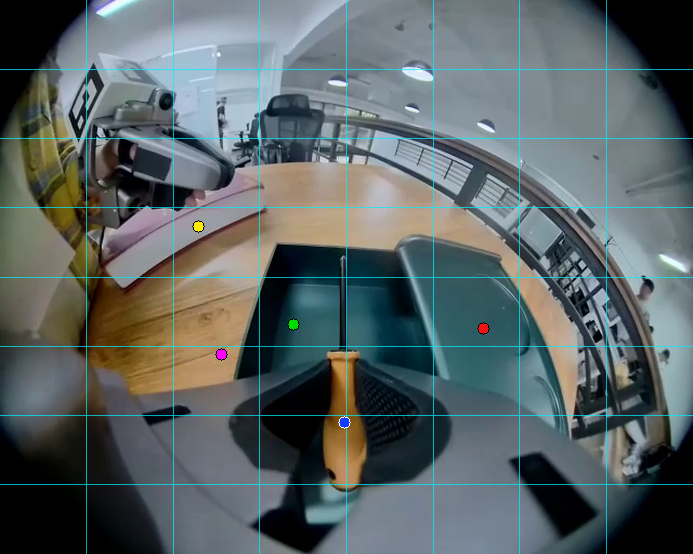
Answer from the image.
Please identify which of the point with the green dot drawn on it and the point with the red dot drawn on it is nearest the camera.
The point with the red dot drawn on it
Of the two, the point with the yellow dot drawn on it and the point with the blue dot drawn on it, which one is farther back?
The point with the yellow dot drawn on it
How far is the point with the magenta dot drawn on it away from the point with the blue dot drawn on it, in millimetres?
116 mm
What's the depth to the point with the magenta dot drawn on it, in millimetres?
115 mm
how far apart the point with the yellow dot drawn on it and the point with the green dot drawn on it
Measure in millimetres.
206 mm
